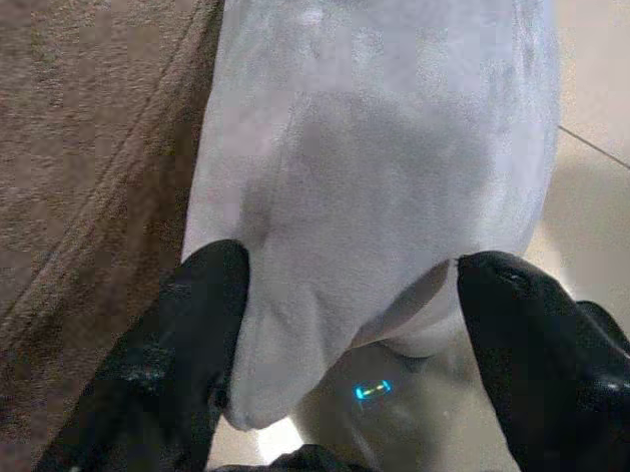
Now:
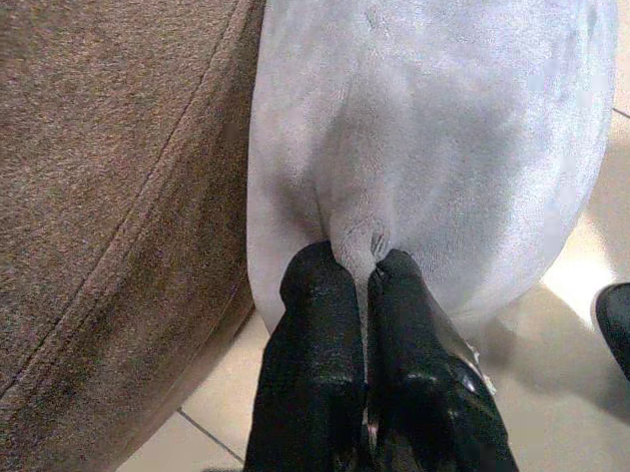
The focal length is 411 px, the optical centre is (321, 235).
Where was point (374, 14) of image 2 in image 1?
[318, 46]
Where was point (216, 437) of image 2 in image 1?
hidden
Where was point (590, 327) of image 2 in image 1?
hidden
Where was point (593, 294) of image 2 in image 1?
hidden
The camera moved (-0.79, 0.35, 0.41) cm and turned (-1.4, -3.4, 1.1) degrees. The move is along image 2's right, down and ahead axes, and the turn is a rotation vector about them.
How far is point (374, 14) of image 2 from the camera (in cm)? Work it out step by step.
Same point in image 1: (318, 46)
Lens distortion: small
Without the rotation = (318, 46) rotated by (1.4, 3.4, -1.1) degrees = (339, 33)
Shift in x = 339 - 374 = -35 px
Pixels from centre = 339 - 321 = 18 px
Depth = (focal length × move right - pixels from centre × move ahead) / shift = (411 × (-0.79) - 18 × 0.41) / (-35) = (-324.69 - 7.38) / (-35) = -332.07 / (-35) = 9.5 cm
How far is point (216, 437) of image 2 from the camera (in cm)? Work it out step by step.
Same point in image 1: hidden, so can't triangulate
Estimated depth ≈ 48.7 cm
